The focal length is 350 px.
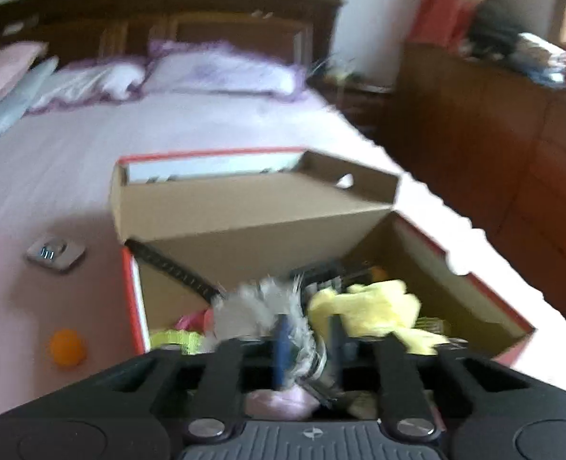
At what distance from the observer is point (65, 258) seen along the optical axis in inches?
17.46

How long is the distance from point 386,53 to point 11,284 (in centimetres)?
217.7

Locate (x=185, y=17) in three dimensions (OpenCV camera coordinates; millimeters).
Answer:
(-516, -1074, 1526)

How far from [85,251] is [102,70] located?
1243 mm

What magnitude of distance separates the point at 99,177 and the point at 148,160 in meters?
0.244

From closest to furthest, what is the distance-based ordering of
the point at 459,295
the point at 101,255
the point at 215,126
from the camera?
the point at 459,295 < the point at 101,255 < the point at 215,126

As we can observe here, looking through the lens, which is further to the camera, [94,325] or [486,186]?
[486,186]

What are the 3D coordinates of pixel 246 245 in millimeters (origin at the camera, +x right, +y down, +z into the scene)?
(-39, 16, 370)

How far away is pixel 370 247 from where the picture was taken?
457 millimetres

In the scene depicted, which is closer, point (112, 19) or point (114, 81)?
point (114, 81)

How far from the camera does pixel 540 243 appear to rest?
1123 mm

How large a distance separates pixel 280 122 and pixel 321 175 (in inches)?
24.05

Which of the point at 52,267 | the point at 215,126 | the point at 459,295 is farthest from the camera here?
the point at 215,126

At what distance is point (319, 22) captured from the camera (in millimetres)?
1731

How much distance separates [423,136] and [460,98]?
0.344 meters

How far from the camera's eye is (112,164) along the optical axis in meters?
0.741

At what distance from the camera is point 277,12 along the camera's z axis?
1657mm

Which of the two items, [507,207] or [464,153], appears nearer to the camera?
[507,207]

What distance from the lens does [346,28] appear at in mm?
1810

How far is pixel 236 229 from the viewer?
1.171 feet

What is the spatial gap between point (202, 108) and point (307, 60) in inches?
32.76

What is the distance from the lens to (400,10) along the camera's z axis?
1.784 m

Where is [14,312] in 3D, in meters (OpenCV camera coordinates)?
(-0.349, 0.101, 0.350)
